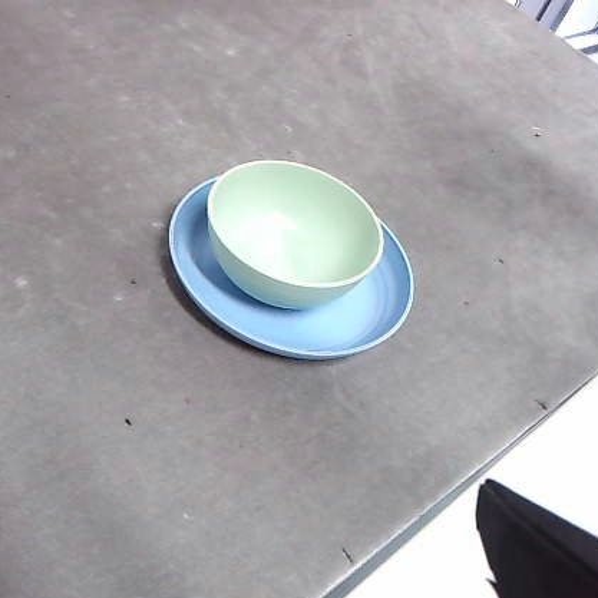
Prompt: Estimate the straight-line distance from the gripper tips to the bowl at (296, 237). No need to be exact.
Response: 0.44 meters

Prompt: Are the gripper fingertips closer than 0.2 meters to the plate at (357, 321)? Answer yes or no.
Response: no

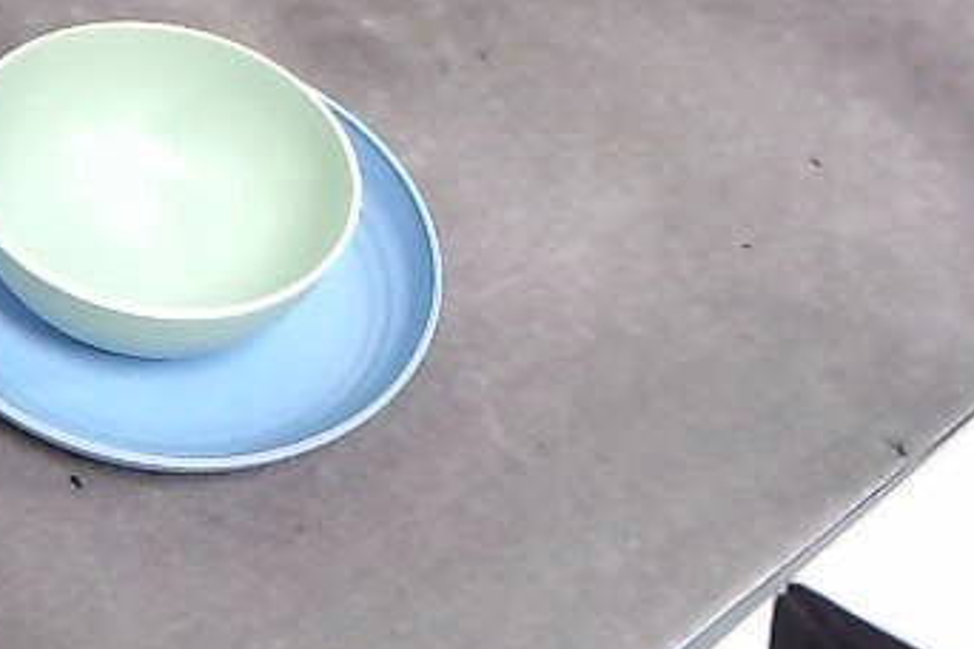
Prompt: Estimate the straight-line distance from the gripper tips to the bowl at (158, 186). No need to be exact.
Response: 0.39 meters

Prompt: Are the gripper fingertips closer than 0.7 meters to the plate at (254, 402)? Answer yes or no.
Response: yes

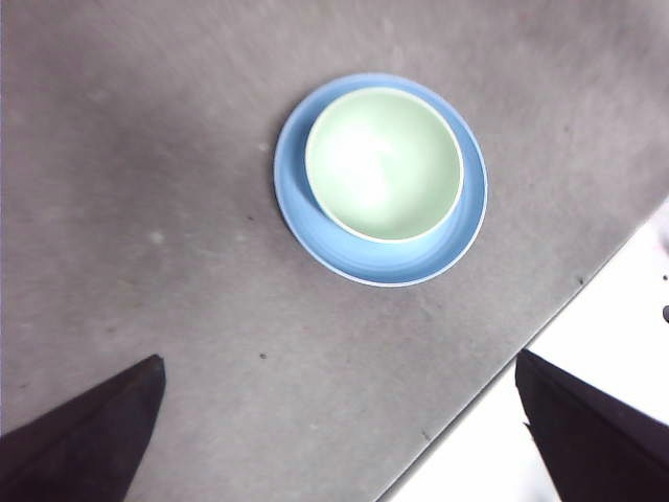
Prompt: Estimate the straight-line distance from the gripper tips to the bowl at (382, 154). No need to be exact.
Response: 0.35 meters

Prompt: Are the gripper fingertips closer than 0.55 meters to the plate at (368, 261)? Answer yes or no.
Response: yes

